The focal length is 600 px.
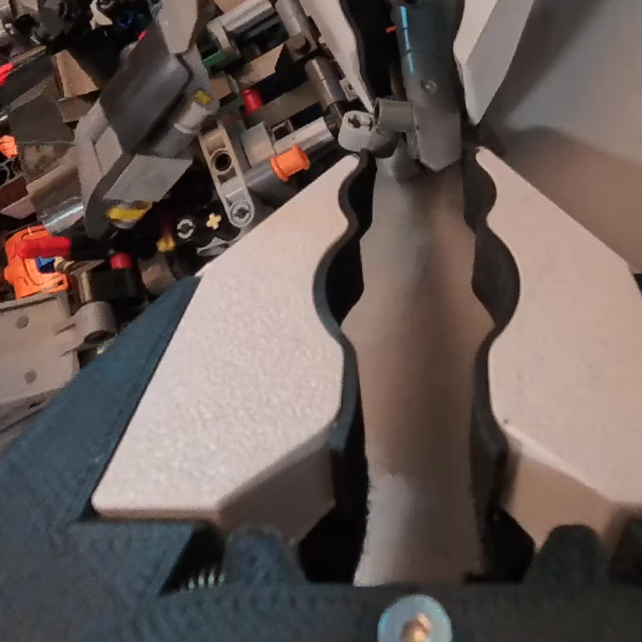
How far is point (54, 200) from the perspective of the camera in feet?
0.530

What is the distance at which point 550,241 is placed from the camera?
0.095m

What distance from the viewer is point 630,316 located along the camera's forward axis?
8.1 centimetres

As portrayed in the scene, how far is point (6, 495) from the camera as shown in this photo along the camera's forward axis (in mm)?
74

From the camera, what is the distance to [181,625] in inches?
2.26

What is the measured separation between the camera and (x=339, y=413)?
2.99 inches

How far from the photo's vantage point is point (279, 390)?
0.261 feet
